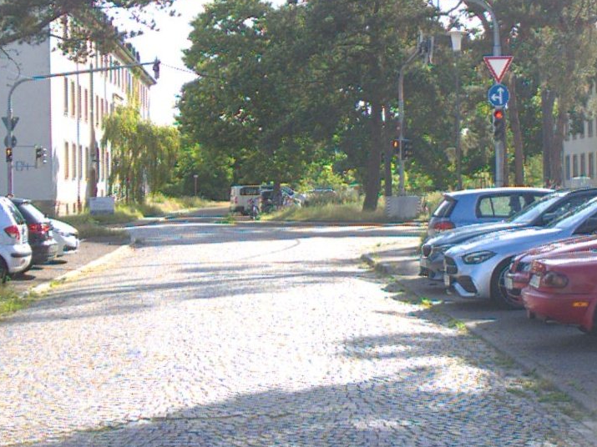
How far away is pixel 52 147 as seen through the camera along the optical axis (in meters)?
70.6

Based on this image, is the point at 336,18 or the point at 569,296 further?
the point at 336,18

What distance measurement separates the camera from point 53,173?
70595mm

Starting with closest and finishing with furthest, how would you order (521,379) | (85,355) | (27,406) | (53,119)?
1. (27,406)
2. (521,379)
3. (85,355)
4. (53,119)

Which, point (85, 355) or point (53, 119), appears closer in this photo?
point (85, 355)

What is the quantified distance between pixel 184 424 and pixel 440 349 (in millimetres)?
4877

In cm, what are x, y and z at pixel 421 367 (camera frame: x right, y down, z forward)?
(106, 119, 1169)

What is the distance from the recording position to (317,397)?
10.00m

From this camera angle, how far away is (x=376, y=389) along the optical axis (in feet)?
34.3

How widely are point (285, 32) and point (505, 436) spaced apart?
233 ft

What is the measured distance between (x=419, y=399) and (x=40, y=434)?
2961 millimetres

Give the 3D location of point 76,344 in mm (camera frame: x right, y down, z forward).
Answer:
(-2235, 1154, 13650)

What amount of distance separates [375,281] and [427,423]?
14.1m

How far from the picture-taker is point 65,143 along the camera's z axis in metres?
75.1

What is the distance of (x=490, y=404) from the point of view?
990 cm

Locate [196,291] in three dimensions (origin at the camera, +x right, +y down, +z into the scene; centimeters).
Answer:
(-155, 98, 2051)

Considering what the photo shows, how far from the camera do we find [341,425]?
881 cm

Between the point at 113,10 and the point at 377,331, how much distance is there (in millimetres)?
27010

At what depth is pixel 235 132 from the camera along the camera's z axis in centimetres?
7859

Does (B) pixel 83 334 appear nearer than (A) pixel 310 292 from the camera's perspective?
Yes

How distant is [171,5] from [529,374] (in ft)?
103

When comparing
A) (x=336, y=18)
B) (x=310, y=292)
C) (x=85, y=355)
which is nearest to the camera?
(x=85, y=355)

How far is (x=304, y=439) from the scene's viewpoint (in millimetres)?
8243
